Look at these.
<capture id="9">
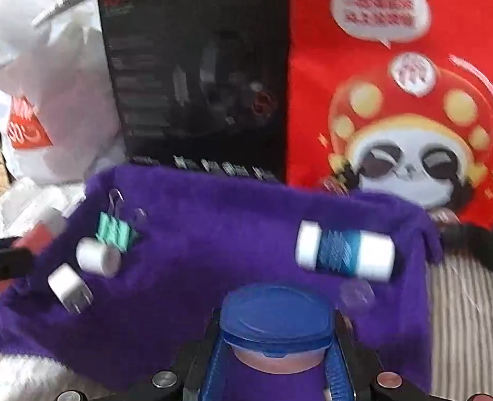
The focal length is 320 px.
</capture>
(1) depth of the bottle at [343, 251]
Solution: 23.6 cm
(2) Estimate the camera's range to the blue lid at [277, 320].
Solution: 9.5 cm
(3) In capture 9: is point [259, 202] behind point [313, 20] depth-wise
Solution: yes
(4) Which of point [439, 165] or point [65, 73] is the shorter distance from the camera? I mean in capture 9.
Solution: point [439, 165]
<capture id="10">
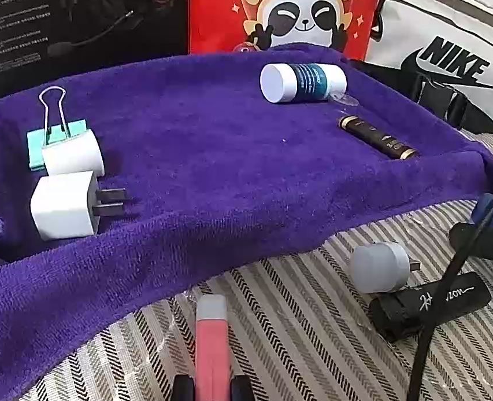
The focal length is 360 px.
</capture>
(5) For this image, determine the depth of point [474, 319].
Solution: 15.4 cm
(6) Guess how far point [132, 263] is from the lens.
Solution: 12.3 cm
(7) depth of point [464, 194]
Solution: 23.7 cm
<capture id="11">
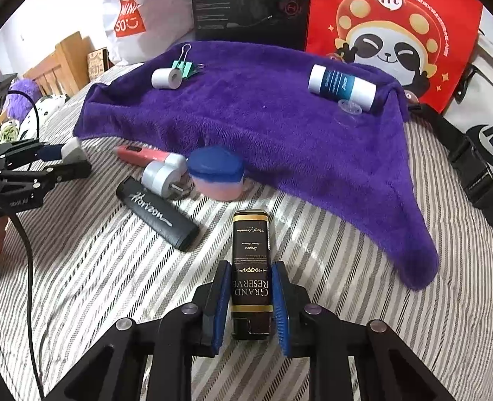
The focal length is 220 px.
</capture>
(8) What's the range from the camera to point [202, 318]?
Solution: 7.0 cm
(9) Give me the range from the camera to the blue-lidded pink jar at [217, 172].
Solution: 12.5 cm
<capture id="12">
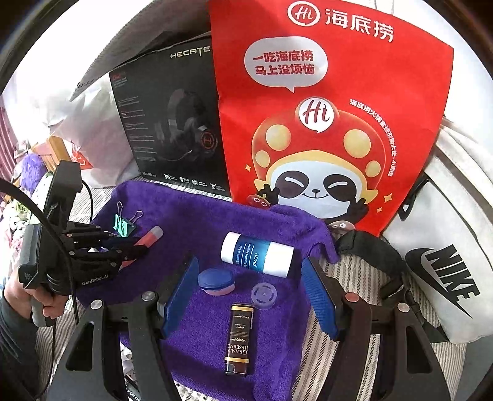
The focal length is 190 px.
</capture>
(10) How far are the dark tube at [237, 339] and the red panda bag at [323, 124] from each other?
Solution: 21.8 cm
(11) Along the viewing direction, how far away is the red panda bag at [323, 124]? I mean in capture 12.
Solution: 15.2 cm
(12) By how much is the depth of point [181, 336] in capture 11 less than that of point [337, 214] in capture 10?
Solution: 11.0 cm
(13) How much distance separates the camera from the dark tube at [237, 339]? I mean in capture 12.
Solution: 15.1 cm
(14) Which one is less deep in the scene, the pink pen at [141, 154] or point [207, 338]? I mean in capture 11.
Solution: point [207, 338]
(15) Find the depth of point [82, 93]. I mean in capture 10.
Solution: 25.7 cm
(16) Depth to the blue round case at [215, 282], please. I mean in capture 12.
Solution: 17.1 cm
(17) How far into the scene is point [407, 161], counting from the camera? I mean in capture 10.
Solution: 18.7 cm
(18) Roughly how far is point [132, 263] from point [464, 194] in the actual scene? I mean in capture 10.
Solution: 24.0 cm
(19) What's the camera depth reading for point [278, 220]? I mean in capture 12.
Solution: 22.0 cm
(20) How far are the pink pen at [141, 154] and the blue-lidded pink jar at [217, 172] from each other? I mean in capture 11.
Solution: 8.2 cm
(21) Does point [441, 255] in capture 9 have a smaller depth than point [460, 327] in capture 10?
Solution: no
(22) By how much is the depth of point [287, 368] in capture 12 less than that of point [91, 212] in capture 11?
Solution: 3.5 cm
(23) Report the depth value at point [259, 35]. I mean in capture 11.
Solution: 27.6 cm
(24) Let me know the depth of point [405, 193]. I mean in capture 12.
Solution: 16.2 cm
